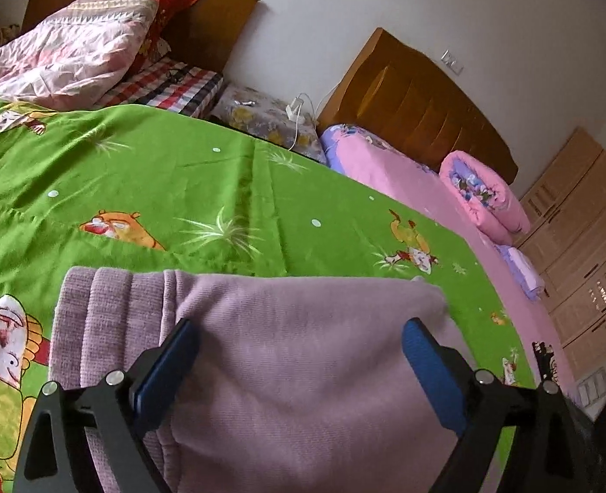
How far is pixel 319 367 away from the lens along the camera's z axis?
124 mm

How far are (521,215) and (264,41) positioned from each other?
183.9cm

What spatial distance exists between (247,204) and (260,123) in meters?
0.894

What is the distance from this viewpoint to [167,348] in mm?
81

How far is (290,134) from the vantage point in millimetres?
1080

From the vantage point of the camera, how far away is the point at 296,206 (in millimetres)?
315

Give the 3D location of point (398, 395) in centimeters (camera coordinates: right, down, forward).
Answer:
(5.4, 8.4, 12.9)

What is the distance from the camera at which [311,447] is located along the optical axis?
9.2 centimetres

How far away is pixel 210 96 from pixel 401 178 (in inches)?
33.27

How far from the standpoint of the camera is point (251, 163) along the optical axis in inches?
13.11

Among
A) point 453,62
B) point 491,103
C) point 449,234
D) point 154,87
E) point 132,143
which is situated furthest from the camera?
point 491,103

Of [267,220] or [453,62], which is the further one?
[453,62]

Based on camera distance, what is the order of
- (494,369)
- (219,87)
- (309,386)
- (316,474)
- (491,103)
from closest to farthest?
1. (316,474)
2. (309,386)
3. (494,369)
4. (219,87)
5. (491,103)

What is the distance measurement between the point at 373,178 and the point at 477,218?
77.9 centimetres

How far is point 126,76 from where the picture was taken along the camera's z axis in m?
0.650

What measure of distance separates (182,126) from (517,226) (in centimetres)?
189.7

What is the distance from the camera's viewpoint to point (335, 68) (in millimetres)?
1228

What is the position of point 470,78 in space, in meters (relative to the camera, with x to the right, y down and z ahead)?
(1.124, -1.126, 1.281)

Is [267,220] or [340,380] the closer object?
[340,380]

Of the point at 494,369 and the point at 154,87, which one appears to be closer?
the point at 494,369

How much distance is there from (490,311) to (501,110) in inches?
77.03

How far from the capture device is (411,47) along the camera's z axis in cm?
110.8

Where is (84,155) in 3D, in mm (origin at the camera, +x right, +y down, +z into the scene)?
(-219, -93, 193)
